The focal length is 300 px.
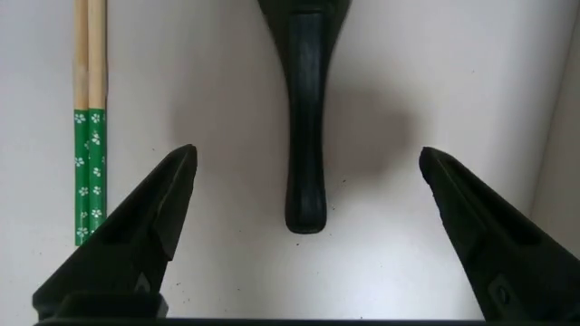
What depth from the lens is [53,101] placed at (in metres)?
0.158

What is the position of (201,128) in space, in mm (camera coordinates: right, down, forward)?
(-49, -20, 167)

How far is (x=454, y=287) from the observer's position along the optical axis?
0.604 feet

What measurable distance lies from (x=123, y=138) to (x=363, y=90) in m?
0.137

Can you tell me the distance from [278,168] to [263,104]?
3.8cm

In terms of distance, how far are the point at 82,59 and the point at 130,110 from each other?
0.034m

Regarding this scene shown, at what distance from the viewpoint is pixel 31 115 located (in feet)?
0.519

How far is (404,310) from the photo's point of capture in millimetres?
186

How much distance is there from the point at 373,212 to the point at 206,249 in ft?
0.339

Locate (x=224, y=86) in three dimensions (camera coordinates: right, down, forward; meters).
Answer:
(-0.036, -0.043, 0.163)

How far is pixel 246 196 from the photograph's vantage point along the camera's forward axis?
0.174 meters

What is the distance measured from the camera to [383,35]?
0.516ft

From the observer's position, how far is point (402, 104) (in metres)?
0.166

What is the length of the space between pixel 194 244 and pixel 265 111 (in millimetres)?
90

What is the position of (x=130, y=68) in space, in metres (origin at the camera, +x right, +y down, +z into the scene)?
(-0.086, -0.052, 0.159)

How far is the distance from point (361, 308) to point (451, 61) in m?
0.157

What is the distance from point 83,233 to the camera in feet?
0.529

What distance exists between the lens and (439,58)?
0.160 metres
